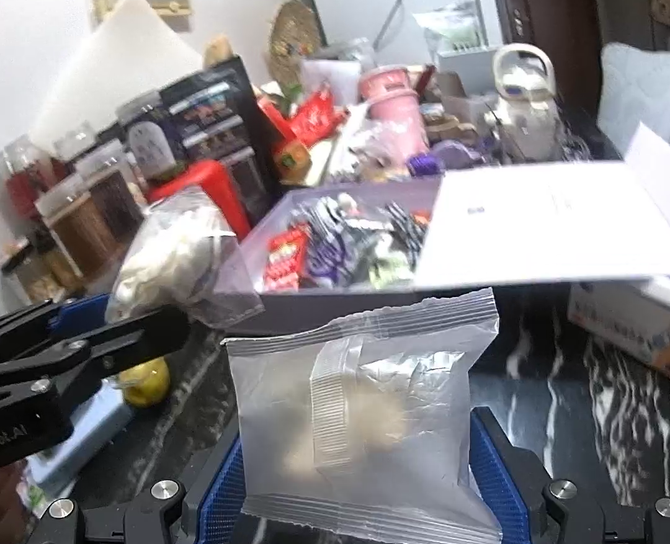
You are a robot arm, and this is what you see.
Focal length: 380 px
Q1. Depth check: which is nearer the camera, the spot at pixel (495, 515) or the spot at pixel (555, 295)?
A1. spot at pixel (495, 515)

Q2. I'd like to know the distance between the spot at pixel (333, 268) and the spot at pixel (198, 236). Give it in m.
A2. 0.255

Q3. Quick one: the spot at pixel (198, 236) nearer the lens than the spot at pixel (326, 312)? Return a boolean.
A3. True

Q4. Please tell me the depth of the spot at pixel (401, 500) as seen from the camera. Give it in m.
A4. 0.080

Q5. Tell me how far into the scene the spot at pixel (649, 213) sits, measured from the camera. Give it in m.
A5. 0.250

